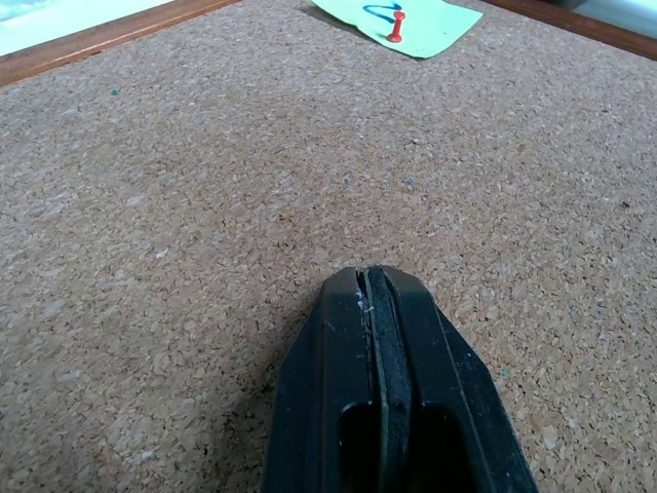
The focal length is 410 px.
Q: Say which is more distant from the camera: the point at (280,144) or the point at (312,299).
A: The point at (280,144)
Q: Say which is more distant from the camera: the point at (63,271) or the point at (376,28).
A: The point at (376,28)
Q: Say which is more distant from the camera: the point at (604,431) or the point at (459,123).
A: The point at (459,123)
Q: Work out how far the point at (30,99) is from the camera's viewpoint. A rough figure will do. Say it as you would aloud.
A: One hundred fifty-eight millimetres
